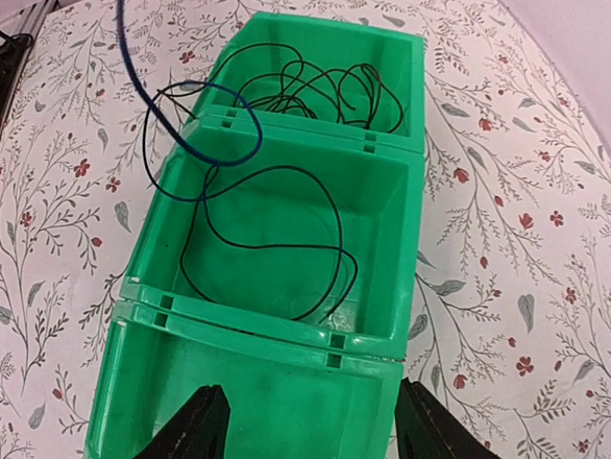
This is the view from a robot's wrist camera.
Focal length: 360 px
<question>Checking: how far is the surface at (140,223) from my camera right now?
A: 27.1 cm
B: 11.9 cm
C: 17.9 cm</question>
<answer>A</answer>
<question>Camera distance of the surface at (299,20)?
A: 46.1 cm
B: 149.3 cm
C: 83.0 cm
D: 25.6 cm</question>
<answer>D</answer>
<question>Which has the lower depth value, the surface at (420,432) or the surface at (416,348)?
A: the surface at (420,432)
B: the surface at (416,348)</question>
<answer>A</answer>
<question>What's the z-distance of the surface at (469,52) from the camera?
A: 35.6 cm
B: 57.7 cm</question>
<answer>A</answer>
<question>Is it the surface at (524,270) or the surface at (407,295) that's farther from the camera?
A: the surface at (407,295)
B: the surface at (524,270)</question>
<answer>B</answer>
